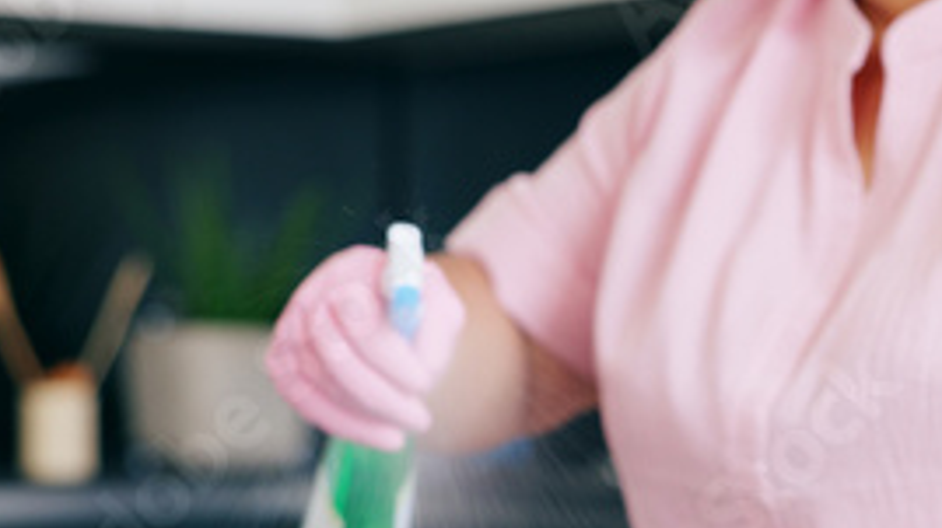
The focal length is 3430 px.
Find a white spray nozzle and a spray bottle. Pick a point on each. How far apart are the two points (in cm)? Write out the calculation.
White spray nozzle: pixel (404, 277), depth ≈ 198.8 cm
Spray bottle: pixel (365, 487), depth ≈ 211.8 cm
Gap across the image ≈ 12.9 cm
Depth gap = 211.8 − 198.8 = 13.0 cm
Distance = √(gap across the image² + depth gap²) = √(12.9² + 13.0²) = 18.3 cm
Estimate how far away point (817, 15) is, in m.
2.278
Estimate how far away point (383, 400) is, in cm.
206.4
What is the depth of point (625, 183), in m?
2.319
